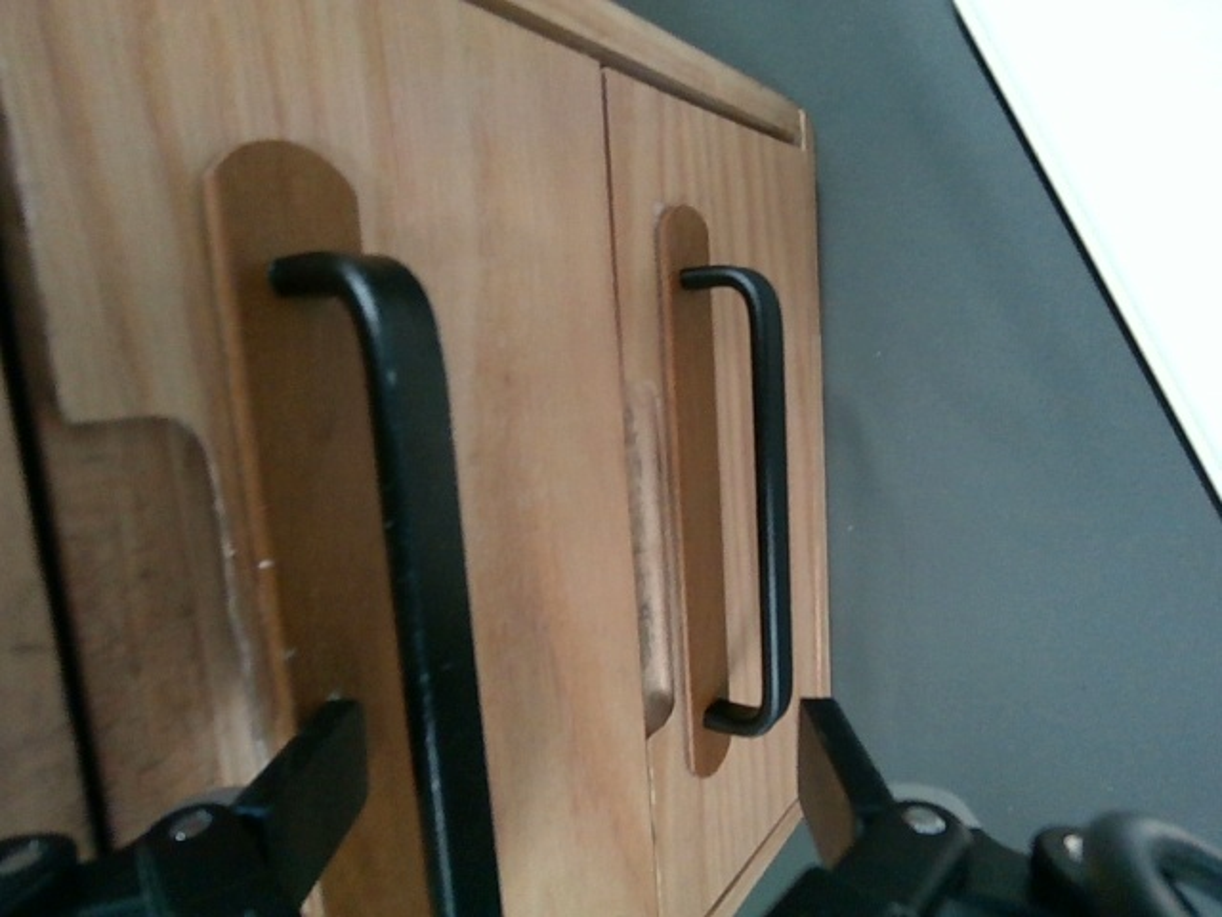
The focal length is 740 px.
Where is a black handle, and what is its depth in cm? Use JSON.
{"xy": [379, 291], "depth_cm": 12.1}
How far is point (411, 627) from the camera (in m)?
0.125
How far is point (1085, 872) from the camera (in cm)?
8.5
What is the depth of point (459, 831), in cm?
13.4
